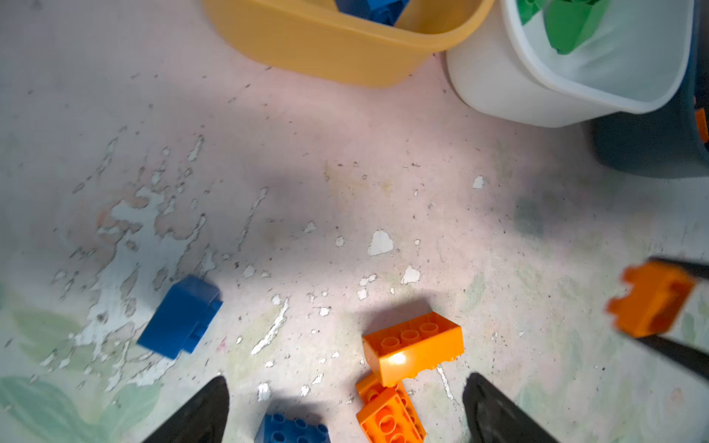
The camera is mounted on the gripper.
Viewing this photo upside down, on which side of the green block @ x=572, y=19 does the blue lego @ x=190, y=305 appear: right or left?
[A] left
[B] right
Answer: [B]
In a depth map coloured red for near and blue for far, would the blue lego @ x=190, y=305 be bluer than the green block @ x=572, y=19?
[A] no
[B] yes
Answer: [A]
To keep clear of the blue lego @ x=190, y=305, should the operator jog the gripper to the left or right, as seen in the camera image?
[A] right
[B] left
Answer: [A]
Would an on-camera flash light the blue lego @ x=190, y=305 less strongly than the green block @ x=572, y=19?
[A] no
[B] yes
Answer: [A]
